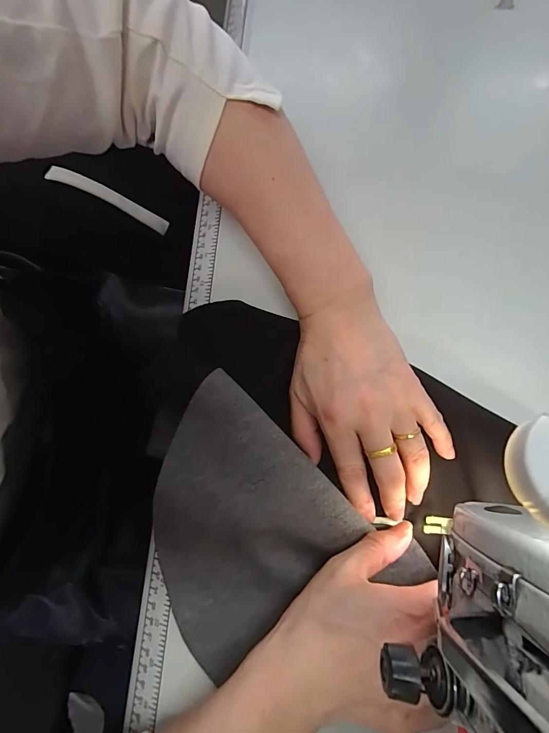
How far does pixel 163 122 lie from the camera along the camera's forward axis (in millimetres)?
229

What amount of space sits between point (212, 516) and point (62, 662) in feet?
1.730

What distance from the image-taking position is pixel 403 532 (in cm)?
24.0

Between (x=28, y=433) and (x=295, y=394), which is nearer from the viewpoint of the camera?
(x=295, y=394)

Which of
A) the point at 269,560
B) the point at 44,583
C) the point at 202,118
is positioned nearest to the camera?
the point at 202,118

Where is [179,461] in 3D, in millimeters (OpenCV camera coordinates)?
(-64, 63, 248)

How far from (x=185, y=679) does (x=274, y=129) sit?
0.355 metres

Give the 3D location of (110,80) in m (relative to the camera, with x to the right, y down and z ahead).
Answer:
(-0.090, -0.158, 0.204)

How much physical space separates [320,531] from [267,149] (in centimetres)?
24.1

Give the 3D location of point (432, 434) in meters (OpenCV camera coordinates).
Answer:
(0.110, 0.047, 0.257)

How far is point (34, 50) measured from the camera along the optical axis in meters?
0.172

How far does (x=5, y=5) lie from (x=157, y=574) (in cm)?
33.0

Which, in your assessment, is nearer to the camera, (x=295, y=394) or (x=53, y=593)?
(x=295, y=394)

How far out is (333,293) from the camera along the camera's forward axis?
0.807ft

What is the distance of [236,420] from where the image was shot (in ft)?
0.813

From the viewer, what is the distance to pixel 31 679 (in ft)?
1.716

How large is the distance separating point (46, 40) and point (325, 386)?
226 millimetres

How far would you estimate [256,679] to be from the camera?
203mm

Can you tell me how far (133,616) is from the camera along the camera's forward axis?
0.412 metres

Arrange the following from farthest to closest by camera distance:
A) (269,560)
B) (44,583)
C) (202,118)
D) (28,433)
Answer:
1. (44,583)
2. (28,433)
3. (269,560)
4. (202,118)

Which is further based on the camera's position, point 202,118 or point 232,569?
point 232,569

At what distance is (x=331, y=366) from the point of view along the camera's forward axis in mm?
242

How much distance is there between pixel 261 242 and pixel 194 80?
0.311 ft
